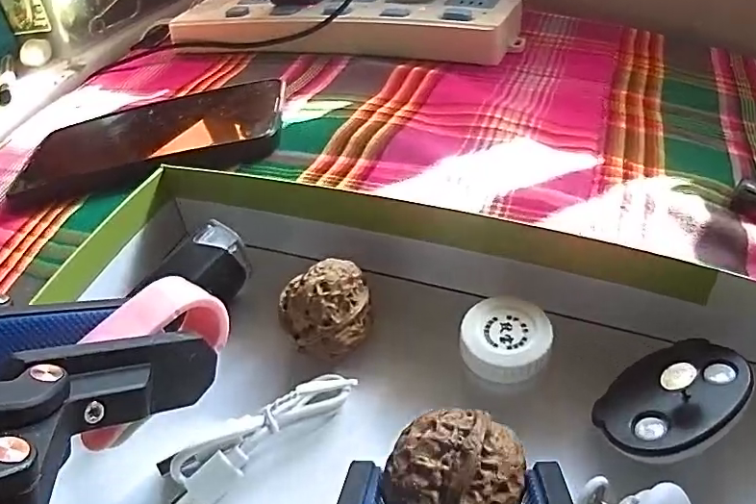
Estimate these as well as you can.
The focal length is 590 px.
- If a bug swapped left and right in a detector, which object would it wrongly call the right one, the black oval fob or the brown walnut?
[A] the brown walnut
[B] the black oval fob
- [A]
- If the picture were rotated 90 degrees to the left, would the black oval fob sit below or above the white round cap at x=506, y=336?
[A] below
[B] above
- [B]
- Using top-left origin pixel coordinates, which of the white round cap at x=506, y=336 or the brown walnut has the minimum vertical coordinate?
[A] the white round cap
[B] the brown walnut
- [A]
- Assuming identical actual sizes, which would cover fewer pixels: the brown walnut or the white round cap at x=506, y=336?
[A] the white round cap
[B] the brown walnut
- [A]
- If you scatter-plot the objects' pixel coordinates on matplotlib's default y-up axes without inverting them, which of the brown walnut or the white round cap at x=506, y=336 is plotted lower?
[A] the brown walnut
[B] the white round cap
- [B]
